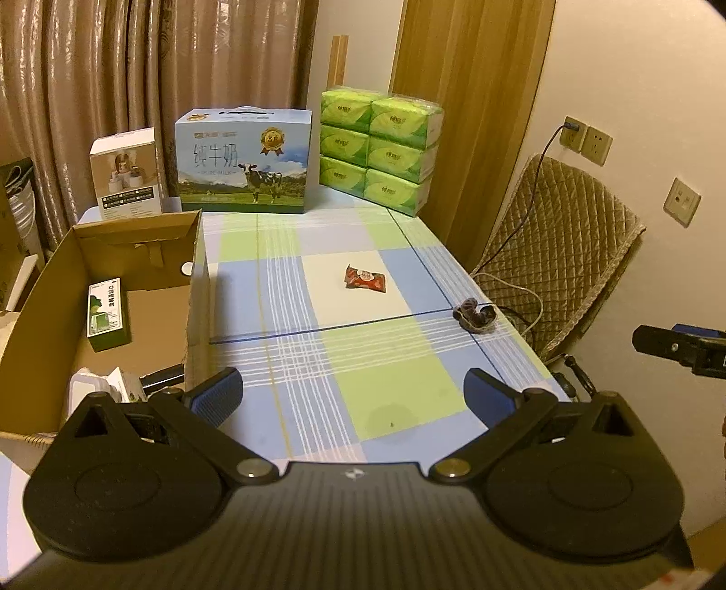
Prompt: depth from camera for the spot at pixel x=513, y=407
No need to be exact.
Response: ~0.09 m

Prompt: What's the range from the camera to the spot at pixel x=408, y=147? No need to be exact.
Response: ~0.67 m

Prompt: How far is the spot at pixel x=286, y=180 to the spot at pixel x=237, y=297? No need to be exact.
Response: ~0.28 m

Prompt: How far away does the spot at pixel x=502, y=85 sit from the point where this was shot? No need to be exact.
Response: ~0.78 m

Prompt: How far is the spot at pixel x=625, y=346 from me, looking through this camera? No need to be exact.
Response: ~0.70 m

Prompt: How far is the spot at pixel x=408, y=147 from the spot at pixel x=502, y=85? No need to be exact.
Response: ~0.45 m

